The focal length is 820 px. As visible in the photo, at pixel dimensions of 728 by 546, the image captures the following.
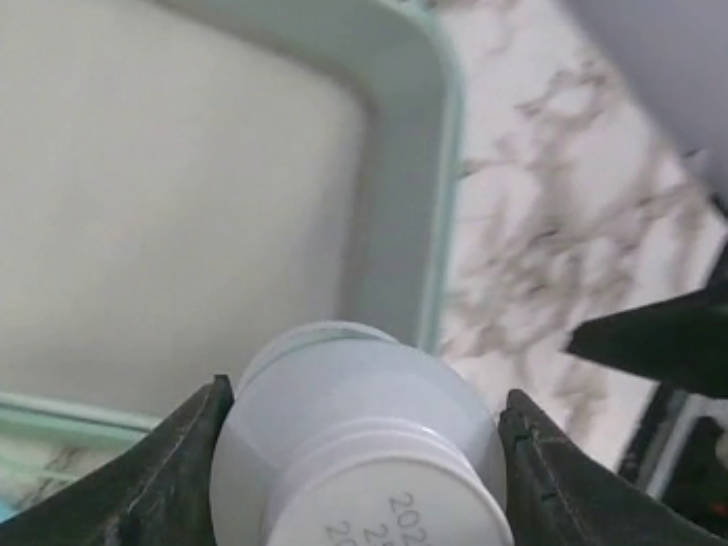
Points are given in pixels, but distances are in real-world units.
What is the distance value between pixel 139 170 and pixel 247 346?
0.098m

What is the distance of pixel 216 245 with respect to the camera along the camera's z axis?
0.408m

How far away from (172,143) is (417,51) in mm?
127

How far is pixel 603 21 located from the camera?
2.027 feet

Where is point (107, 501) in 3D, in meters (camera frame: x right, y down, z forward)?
(-0.029, 0.026, 0.092)

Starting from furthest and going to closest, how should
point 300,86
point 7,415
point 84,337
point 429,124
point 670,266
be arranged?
1. point 670,266
2. point 300,86
3. point 429,124
4. point 84,337
5. point 7,415

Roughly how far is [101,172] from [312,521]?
12.51 inches

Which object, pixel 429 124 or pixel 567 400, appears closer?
pixel 429 124

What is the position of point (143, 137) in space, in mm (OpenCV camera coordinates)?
(-104, -64, 396)

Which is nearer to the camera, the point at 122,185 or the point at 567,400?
the point at 122,185

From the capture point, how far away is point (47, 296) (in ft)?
1.195

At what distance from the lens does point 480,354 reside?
0.482 metres

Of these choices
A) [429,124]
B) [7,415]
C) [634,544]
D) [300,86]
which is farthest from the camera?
[300,86]

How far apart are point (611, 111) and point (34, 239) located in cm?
40.1

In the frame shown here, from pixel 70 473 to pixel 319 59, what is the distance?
242 mm

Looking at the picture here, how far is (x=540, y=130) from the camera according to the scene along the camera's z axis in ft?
1.778

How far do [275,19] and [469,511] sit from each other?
356 mm

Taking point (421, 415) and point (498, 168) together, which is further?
point (498, 168)

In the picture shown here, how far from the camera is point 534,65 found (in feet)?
1.803

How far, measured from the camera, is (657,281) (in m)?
0.575

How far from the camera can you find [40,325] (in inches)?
14.25

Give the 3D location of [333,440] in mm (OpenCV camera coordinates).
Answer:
(-4, 21, 103)

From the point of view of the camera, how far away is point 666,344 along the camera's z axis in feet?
0.916
